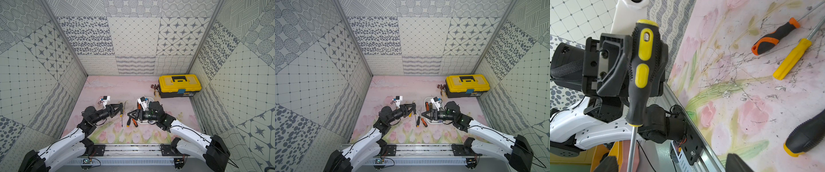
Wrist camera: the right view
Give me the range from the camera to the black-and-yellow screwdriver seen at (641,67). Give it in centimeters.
11.4
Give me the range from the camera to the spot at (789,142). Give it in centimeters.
23.1
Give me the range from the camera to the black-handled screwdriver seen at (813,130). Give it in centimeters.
21.6
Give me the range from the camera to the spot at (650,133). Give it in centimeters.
39.6
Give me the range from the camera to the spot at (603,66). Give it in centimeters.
15.8
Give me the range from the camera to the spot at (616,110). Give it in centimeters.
27.5
